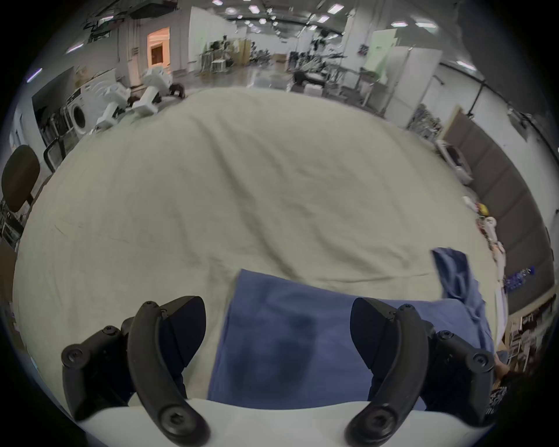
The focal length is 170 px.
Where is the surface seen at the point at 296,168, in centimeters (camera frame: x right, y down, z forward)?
(2.7, -8.6, 24.3)

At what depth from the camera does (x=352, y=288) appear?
0.15 metres

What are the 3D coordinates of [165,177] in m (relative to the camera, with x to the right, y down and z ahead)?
(-0.166, -0.068, 0.198)

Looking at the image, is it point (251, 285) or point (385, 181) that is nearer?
point (251, 285)

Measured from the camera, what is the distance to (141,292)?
4.53 inches

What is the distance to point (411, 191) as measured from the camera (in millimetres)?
278

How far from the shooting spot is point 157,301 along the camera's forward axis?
0.376 ft

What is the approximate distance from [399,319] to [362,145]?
40.9 centimetres

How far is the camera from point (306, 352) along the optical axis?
0.363ft

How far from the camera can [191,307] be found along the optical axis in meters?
0.08

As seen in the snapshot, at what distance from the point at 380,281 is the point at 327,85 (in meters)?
4.42

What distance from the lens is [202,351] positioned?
0.10 metres

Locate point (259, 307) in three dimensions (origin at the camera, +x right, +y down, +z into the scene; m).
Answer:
(-0.017, 0.071, 0.128)

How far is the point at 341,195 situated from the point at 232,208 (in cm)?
15.1

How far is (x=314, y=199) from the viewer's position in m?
0.21

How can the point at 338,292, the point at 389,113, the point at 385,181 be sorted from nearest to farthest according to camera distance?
the point at 338,292
the point at 385,181
the point at 389,113

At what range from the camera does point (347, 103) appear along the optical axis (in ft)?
8.50

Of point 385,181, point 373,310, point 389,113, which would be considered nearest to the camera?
point 373,310

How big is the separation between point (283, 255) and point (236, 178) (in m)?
0.12

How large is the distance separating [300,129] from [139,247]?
36.4 centimetres

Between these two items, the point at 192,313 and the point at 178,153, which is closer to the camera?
the point at 192,313

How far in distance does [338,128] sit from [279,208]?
0.34 m

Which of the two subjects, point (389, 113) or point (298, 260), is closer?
point (298, 260)
